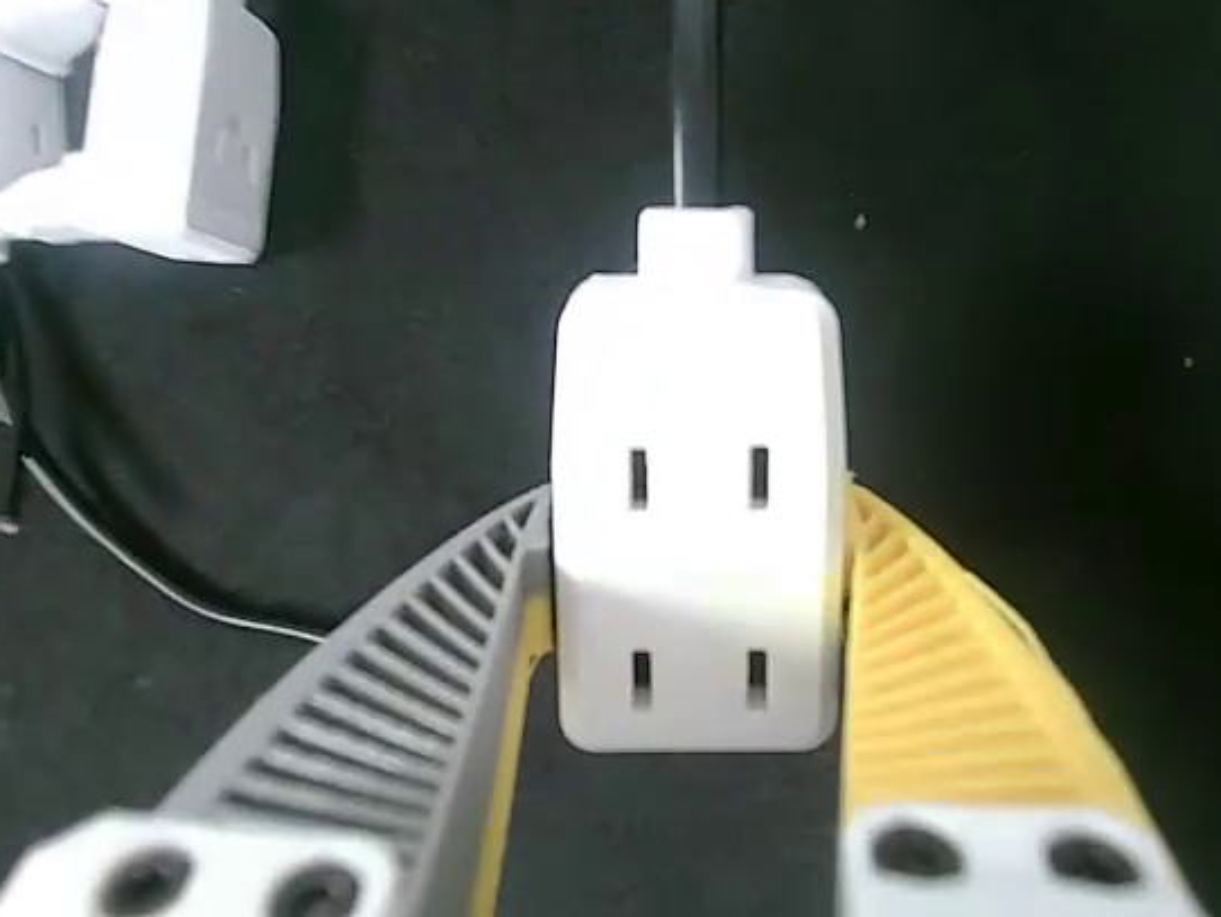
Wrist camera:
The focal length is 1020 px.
### If I'm looking through this camera, how far away is the white plug at (701, 456)?
(A) 220 mm (B) 109 mm
B

### Width across the white plug at (701, 456), please.
(A) 9 mm (B) 17 mm (C) 31 mm (D) 5 mm
C

### I'm curious how long the white plug at (701, 456) is.
(A) 59 mm (B) 30 mm (C) 16 mm (D) 116 mm
A

